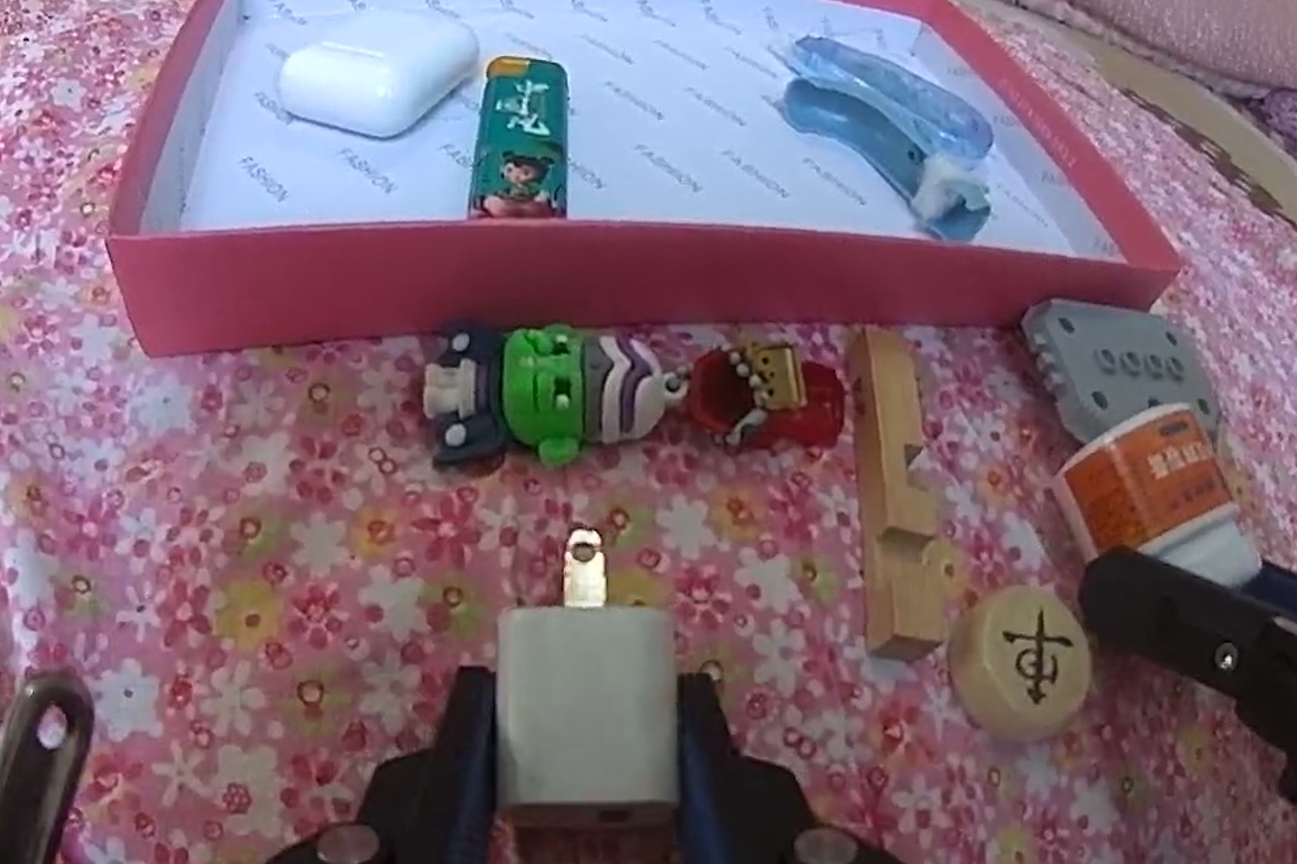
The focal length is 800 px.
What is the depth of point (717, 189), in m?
0.203
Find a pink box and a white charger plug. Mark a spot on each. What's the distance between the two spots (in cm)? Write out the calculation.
Pink box: at (227, 289), depth ≈ 13.8 cm
White charger plug: at (590, 725), depth ≈ 10.4 cm
Difference in the image plane ≈ 9.7 cm
Depth difference = 13.8 - 10.4 = 3.4 cm
Distance = √(difference in the image plane² + depth difference²) = √(9.7² + 3.4²) = 10.3 cm
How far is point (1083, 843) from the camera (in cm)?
12.4
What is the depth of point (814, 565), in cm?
14.7
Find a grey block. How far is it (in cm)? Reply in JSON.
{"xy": [1112, 366], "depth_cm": 16.7}
